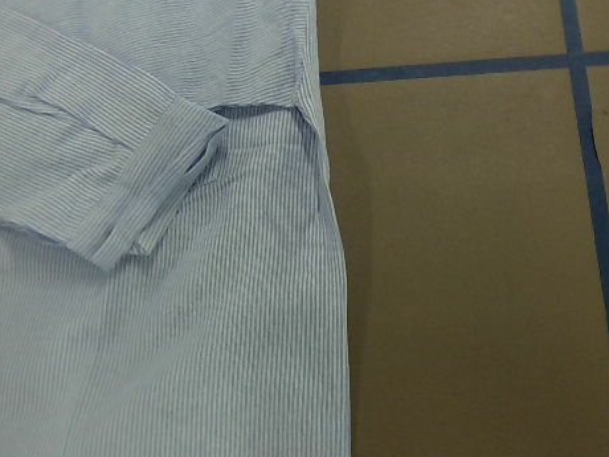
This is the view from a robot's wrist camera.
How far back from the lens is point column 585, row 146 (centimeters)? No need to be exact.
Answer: approximately 35 centimeters
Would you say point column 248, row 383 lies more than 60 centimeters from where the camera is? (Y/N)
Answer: N
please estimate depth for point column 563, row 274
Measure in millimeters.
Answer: approximately 333 millimeters
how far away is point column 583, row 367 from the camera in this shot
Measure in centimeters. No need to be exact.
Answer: approximately 32 centimeters
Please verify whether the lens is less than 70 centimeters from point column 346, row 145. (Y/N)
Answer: Y
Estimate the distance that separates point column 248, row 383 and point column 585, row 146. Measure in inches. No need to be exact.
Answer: approximately 9 inches
